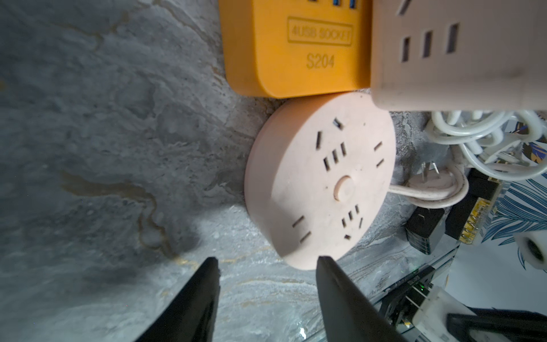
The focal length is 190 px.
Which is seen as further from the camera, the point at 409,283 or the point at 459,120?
the point at 409,283

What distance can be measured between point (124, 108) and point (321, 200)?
9.5 cm

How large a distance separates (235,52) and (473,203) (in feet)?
1.600

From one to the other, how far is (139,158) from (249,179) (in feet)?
0.164

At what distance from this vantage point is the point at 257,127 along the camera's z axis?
4.06 inches

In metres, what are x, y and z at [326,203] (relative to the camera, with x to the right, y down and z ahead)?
(0.031, 0.021, 0.104)

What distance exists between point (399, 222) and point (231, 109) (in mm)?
259

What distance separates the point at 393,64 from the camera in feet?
0.243

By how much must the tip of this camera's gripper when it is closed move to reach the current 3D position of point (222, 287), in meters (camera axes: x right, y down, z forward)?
(-0.030, 0.025, 0.027)

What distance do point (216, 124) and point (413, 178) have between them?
0.233 meters

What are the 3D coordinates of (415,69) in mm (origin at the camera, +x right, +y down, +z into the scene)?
(52, -31, 69)

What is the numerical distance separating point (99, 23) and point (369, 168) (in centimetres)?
13.6

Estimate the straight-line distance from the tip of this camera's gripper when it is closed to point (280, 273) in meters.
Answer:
0.062

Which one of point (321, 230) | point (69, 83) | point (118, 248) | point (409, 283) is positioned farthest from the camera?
point (409, 283)

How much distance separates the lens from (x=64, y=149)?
6.7 cm

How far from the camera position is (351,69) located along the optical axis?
0.085 metres

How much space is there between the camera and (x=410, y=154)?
206 mm

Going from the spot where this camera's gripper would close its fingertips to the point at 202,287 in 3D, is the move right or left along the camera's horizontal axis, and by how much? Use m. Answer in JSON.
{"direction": "left", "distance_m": 0.026}

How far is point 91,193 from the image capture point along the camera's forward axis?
74 millimetres

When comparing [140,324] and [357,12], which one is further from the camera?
[140,324]

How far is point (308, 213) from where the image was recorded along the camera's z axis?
9.8cm

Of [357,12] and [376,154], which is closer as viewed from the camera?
[357,12]

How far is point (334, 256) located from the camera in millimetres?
122

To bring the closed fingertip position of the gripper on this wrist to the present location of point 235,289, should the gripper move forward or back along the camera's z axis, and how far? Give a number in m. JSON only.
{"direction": "forward", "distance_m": 0.034}

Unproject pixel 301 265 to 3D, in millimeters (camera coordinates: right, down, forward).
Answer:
(18, 55, 108)

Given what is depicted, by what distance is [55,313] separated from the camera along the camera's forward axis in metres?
0.079

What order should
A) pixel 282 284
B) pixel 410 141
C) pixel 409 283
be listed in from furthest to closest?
pixel 409 283, pixel 410 141, pixel 282 284
